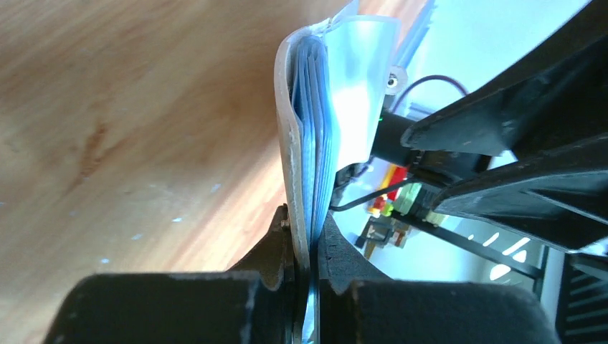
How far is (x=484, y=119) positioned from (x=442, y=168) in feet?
0.653

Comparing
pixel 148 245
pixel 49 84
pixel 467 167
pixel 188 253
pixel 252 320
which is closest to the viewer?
pixel 252 320

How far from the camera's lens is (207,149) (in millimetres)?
146

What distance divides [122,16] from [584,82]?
0.631 ft

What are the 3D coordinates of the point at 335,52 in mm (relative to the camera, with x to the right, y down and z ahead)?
(11, -55, 138)

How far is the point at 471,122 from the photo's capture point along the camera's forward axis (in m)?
0.156

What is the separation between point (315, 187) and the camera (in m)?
0.093

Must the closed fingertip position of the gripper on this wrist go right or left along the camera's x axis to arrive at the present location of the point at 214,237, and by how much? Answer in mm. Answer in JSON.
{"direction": "left", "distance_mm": 55}

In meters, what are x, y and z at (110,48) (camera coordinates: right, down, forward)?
(-0.058, -0.037, 0.089)

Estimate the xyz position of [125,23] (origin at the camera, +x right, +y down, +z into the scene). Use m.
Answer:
(-0.054, -0.045, 0.090)

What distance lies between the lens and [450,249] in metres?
4.133

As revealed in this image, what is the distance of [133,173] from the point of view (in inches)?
4.47

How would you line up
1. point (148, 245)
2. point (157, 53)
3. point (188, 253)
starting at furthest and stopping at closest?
1. point (188, 253)
2. point (148, 245)
3. point (157, 53)

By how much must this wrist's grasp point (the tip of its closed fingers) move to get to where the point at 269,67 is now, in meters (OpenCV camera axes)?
(-0.020, -0.075, 0.016)

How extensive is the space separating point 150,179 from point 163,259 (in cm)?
4.7

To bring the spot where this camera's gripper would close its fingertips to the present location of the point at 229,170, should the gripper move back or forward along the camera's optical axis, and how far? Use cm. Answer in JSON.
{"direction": "forward", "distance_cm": 2.0}

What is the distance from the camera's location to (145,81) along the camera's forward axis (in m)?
0.104

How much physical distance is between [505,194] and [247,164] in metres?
0.132

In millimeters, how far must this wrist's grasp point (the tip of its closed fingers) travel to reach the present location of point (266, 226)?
106

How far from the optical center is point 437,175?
354 millimetres

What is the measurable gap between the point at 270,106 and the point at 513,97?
0.412ft

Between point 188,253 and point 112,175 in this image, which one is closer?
point 112,175

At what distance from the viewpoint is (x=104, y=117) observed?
0.096 m

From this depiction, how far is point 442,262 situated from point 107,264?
4.525 m

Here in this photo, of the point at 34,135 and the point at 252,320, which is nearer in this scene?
the point at 252,320

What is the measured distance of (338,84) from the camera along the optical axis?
150 millimetres

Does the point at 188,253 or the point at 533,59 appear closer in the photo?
the point at 533,59
